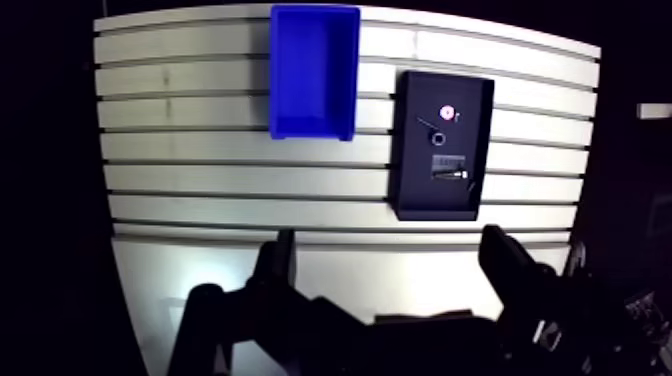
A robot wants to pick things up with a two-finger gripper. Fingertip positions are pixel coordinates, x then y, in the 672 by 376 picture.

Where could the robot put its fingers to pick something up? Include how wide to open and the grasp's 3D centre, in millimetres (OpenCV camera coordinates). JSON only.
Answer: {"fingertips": [[385, 172], [410, 169]], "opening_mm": 36, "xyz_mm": [108, -30, 536]}

